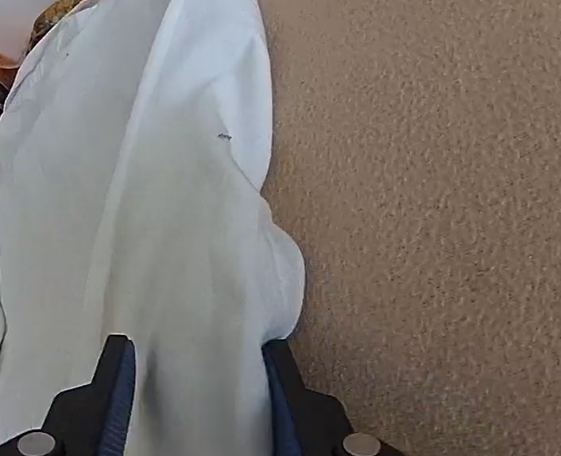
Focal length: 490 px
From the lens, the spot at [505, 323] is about 0.094 m away.
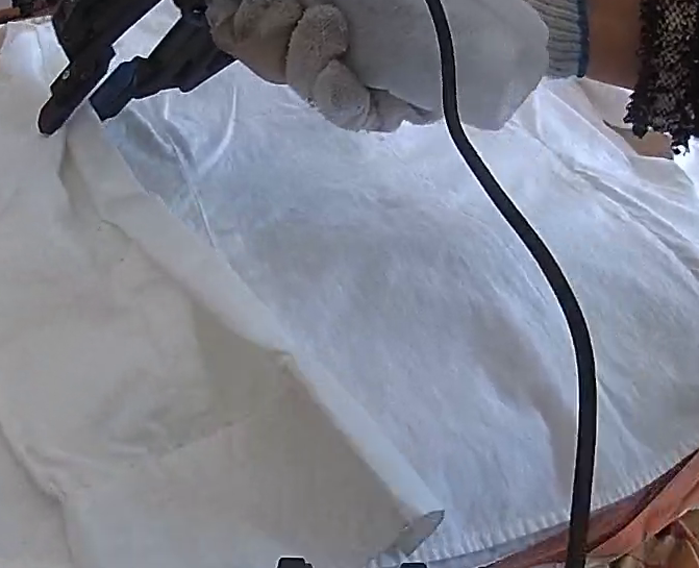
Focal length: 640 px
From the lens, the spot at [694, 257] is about 0.328 m away.
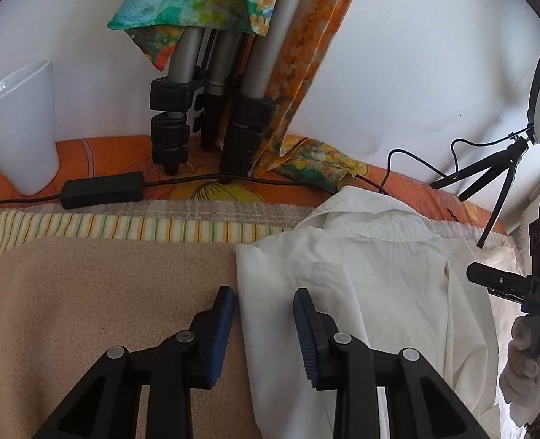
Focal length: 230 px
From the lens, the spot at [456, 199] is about 0.354 m away.
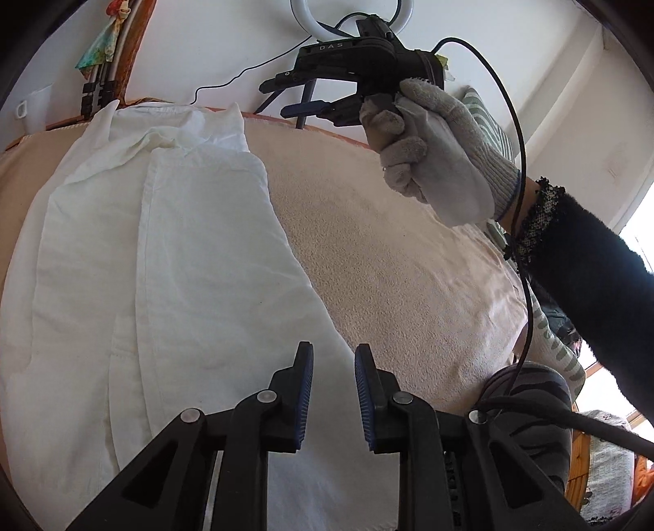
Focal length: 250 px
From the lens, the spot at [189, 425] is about 0.060 m away.
